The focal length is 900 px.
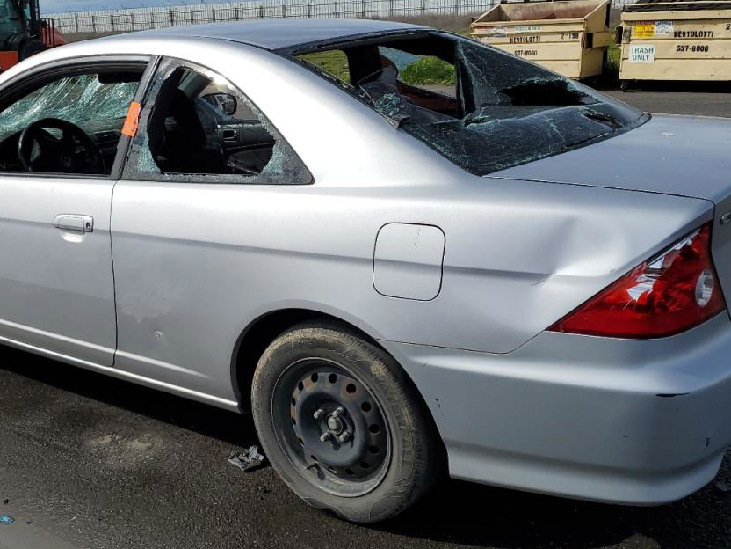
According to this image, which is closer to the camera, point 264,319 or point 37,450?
point 264,319

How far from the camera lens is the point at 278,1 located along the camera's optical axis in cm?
4386

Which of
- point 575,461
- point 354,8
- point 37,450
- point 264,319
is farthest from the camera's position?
point 354,8

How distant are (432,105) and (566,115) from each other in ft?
1.69

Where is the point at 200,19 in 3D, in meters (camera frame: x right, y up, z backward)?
(-7.85, 12.10, -42.83)

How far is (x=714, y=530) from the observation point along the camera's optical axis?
3086mm

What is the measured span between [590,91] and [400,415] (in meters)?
1.94

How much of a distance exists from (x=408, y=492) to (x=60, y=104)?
8.35ft

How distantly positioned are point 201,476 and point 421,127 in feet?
5.22

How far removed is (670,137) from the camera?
3.37m

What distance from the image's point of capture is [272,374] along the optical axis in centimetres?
309

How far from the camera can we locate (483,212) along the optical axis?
2.63 metres

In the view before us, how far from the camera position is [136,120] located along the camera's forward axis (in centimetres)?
343

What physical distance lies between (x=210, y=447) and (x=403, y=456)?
3.82 ft

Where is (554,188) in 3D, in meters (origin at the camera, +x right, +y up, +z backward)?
(0.54, 0.24, -2.66)

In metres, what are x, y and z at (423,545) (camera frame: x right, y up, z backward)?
(0.19, -0.90, -3.02)

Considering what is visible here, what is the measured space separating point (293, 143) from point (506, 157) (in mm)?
702

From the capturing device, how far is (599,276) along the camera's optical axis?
8.09ft

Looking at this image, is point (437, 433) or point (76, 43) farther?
point (76, 43)

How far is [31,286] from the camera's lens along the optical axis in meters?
3.74

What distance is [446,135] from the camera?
3.08m

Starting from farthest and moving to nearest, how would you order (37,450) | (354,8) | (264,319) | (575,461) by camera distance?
1. (354,8)
2. (37,450)
3. (264,319)
4. (575,461)
